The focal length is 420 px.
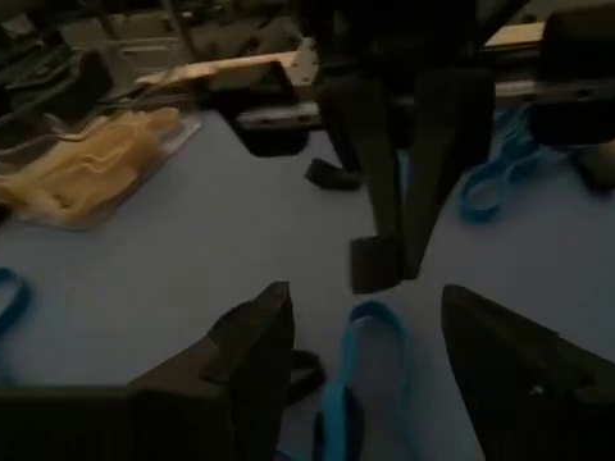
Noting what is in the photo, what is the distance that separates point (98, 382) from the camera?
305 millimetres

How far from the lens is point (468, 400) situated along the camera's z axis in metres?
0.088

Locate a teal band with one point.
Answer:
(364, 365)

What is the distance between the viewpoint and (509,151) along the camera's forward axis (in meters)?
0.361

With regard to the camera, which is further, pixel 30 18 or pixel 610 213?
pixel 30 18

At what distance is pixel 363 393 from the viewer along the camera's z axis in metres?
0.252

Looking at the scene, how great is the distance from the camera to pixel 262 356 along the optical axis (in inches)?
2.90

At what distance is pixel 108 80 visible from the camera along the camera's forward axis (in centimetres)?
66.9

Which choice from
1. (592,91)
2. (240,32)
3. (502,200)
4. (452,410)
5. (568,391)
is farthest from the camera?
(240,32)

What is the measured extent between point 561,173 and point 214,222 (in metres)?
0.322

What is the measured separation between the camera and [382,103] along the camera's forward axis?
162 mm

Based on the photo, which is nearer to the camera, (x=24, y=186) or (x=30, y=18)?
(x=24, y=186)

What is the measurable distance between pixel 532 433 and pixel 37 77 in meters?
2.504

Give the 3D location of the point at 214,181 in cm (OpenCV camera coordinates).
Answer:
(-10.1, -5.4, 46.3)

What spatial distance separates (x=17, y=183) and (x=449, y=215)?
1.413 feet

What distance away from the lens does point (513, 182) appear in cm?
35.1

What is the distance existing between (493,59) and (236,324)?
149 mm

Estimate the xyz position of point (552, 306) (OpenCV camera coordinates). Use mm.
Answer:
(162, 50, 262)
